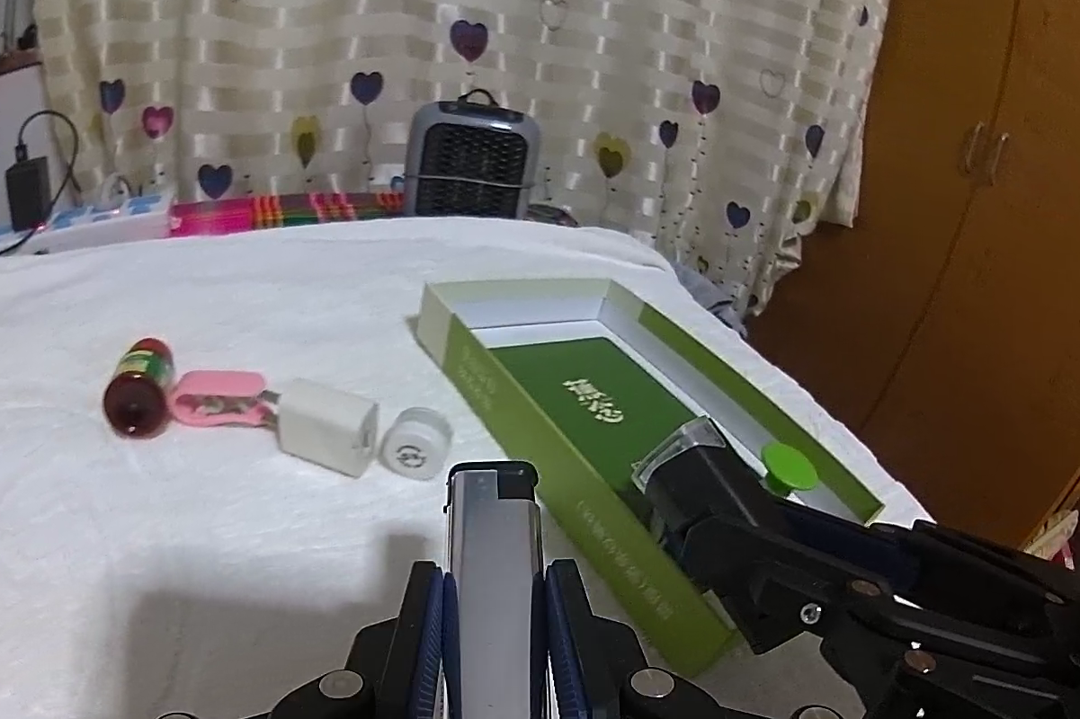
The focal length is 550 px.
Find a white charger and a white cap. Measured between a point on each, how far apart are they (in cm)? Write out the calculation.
White charger: pixel (326, 424), depth ≈ 21.7 cm
White cap: pixel (415, 442), depth ≈ 22.7 cm
Difference in the image plane ≈ 3.6 cm
Depth difference = 22.7 − 21.7 = 1.0 cm
Distance = √(difference in the image plane² + depth difference²) = √(3.6² + 1.0²) = 3.7 cm
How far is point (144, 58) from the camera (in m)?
0.48
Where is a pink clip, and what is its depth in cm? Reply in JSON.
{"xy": [217, 400], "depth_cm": 23.2}
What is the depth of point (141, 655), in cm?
14.8
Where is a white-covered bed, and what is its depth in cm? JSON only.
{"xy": [41, 589], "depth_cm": 15.2}
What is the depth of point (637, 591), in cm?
19.5
